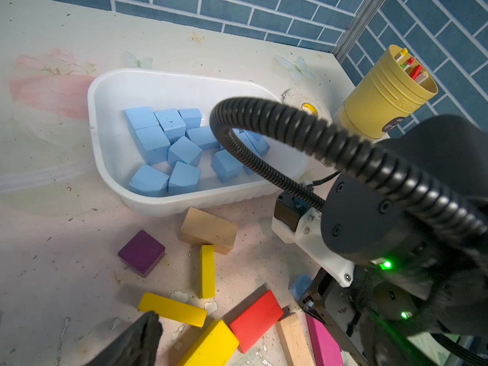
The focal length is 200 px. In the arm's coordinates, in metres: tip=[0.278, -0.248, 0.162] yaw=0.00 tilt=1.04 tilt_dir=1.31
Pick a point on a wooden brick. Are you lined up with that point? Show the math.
Wooden brick: pixel (205, 229)
Where the gripper would land if lowered straight down: (205, 317)
Offset right in the image ≈ -0.011 m
Offset up in the image ≈ 0.079 m
Image right, in the arm's axes = (cos(yaw), sin(yaw)) = (cos(0.00), sin(0.00)) = (1.000, 0.000)
Image up, in the arm's axes = (-sin(yaw), cos(yaw)) = (0.000, 1.000)
Move = offset right * image right + offset up * image up = -0.011 * (1.000, 0.000) + 0.079 * (0.000, 1.000) = (-0.011, 0.079) m
Target = tip + move = (0.278, -0.248) + (-0.011, 0.079) = (0.267, -0.169) m
Distance to move = sqrt((-0.011)^2 + 0.079^2) = 0.080 m
Lined up (within 0.02 m)? 0.080 >= 0.02, so no
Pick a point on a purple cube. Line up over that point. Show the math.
Purple cube: pixel (142, 253)
Where the gripper would land if lowered straight down: (205, 317)
Offset right in the image ≈ -0.066 m
Offset up in the image ≈ 0.049 m
Image right, in the arm's axes = (cos(yaw), sin(yaw)) = (cos(0.00), sin(0.00)) = (1.000, 0.000)
Image up, in the arm's axes = (-sin(yaw), cos(yaw)) = (0.000, 1.000)
Move = offset right * image right + offset up * image up = -0.066 * (1.000, 0.000) + 0.049 * (0.000, 1.000) = (-0.066, 0.049) m
Target = tip + move = (0.278, -0.248) + (-0.066, 0.049) = (0.212, -0.199) m
Distance to move = sqrt((-0.066)^2 + 0.049^2) = 0.082 m
Lined up before the move (within 0.02 m)? 0.082 >= 0.02, so no
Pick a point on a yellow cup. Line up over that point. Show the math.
Yellow cup: pixel (388, 95)
Where the gripper would land if lowered straight down: (205, 317)
Offset right in the image ≈ 0.258 m
Offset up in the image ≈ 0.319 m
Image right, in the arm's axes = (cos(yaw), sin(yaw)) = (cos(0.00), sin(0.00)) = (1.000, 0.000)
Image up, in the arm's axes = (-sin(yaw), cos(yaw)) = (0.000, 1.000)
Move = offset right * image right + offset up * image up = 0.258 * (1.000, 0.000) + 0.319 * (0.000, 1.000) = (0.258, 0.319) m
Target = tip + move = (0.278, -0.248) + (0.258, 0.319) = (0.536, 0.071) m
Distance to move = sqrt(0.258^2 + 0.319^2) = 0.410 m
Lined up before the move (within 0.02 m)? 0.410 >= 0.02, so no
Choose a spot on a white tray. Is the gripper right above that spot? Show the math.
White tray: pixel (126, 88)
Where the gripper would land if lowered straight down: (205, 317)
Offset right in the image ≈ -0.124 m
Offset up in the image ≈ 0.215 m
Image right, in the arm's axes = (cos(yaw), sin(yaw)) = (cos(0.00), sin(0.00)) = (1.000, 0.000)
Image up, in the arm's axes = (-sin(yaw), cos(yaw)) = (0.000, 1.000)
Move = offset right * image right + offset up * image up = -0.124 * (1.000, 0.000) + 0.215 * (0.000, 1.000) = (-0.124, 0.215) m
Target = tip + move = (0.278, -0.248) + (-0.124, 0.215) = (0.154, -0.033) m
Distance to move = sqrt((-0.124)^2 + 0.215^2) = 0.248 m
Lined up (within 0.02 m)? 0.248 >= 0.02, so no
